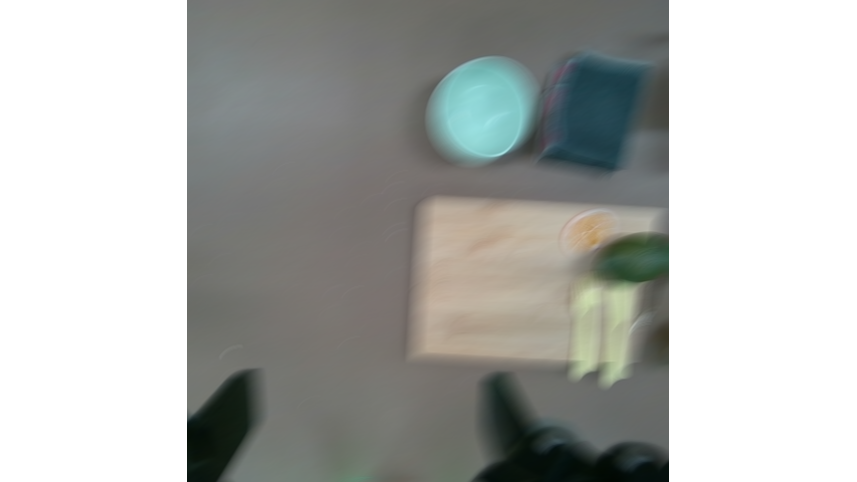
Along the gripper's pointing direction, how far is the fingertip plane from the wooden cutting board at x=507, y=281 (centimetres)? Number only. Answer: 39.3
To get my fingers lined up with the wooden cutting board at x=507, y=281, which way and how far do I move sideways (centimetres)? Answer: right 17.1
